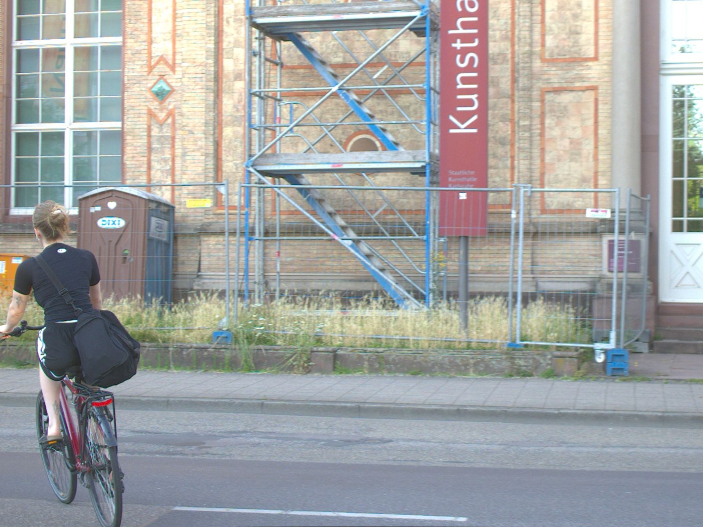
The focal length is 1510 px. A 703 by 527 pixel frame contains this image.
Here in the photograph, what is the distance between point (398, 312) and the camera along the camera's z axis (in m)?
19.3

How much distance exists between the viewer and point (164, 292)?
74.5 ft

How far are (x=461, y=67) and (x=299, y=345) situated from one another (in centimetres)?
397

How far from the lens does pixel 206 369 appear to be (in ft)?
60.0

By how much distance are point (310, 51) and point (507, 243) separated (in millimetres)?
4124

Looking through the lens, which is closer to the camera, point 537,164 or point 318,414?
point 318,414

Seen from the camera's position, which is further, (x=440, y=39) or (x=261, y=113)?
(x=261, y=113)

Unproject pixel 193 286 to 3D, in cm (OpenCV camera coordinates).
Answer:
(-249, 37, 2375)

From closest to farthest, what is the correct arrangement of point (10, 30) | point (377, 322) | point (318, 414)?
point (318, 414) < point (377, 322) < point (10, 30)

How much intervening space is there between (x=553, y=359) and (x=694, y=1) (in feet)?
22.5

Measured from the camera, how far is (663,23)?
70.2ft

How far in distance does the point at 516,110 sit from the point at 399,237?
8.30 feet

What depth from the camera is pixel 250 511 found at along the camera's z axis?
9.07 meters

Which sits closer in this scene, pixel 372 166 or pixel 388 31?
pixel 372 166

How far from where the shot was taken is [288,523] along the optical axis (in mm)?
8513

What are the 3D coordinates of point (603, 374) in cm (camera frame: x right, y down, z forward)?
(295, 129, 1764)

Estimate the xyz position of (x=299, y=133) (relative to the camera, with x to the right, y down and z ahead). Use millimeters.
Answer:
(-778, -1952, 22731)

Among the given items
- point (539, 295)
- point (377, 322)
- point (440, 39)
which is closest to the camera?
point (377, 322)

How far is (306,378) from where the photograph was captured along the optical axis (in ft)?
57.8

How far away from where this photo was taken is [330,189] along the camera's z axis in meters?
22.5

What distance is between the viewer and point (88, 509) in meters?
8.70

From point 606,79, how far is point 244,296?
6.09 meters

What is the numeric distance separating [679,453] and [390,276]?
9.04 metres
